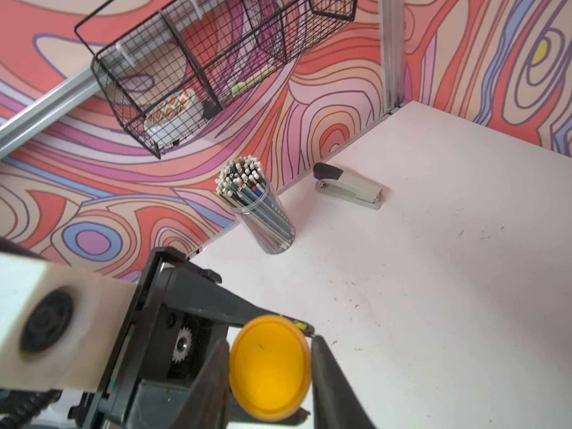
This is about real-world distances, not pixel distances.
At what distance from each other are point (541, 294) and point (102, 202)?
2.451ft

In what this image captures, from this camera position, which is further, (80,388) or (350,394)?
(80,388)

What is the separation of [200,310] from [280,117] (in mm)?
513

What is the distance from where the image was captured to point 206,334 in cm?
15.1

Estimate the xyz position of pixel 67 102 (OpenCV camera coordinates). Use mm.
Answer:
(-352, -168, 365)

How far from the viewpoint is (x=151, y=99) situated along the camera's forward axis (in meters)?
0.416

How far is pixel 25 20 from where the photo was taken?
0.314m

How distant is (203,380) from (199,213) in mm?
576

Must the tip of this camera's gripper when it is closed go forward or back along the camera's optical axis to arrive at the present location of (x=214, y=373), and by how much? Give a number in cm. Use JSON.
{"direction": "back", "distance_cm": 2.1}

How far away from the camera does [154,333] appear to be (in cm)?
12.4

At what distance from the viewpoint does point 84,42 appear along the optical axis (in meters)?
0.345

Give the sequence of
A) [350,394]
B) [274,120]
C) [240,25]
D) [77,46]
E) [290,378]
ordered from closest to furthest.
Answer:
[350,394] < [290,378] < [77,46] < [240,25] < [274,120]

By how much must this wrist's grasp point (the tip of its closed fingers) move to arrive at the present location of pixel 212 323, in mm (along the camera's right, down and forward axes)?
(-43, 16, 59)

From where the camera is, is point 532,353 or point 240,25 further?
point 240,25

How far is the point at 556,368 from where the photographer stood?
285mm

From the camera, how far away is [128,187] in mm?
502

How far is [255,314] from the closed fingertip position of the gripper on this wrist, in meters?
0.034

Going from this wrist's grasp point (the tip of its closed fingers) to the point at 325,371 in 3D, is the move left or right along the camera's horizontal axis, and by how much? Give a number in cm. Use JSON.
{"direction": "right", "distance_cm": 1.7}

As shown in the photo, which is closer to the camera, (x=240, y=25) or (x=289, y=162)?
(x=240, y=25)

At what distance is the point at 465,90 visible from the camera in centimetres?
51.3

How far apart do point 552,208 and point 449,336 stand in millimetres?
241

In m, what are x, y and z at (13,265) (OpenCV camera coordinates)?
(-0.084, 0.015, 0.069)

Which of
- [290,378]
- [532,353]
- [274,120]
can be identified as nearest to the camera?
[290,378]

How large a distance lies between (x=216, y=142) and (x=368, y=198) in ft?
1.130

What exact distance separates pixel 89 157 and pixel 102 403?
47.8cm

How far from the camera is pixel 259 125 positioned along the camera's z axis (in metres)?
0.557

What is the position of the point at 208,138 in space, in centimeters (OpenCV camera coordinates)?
(-17.2, -15.6, 52.3)
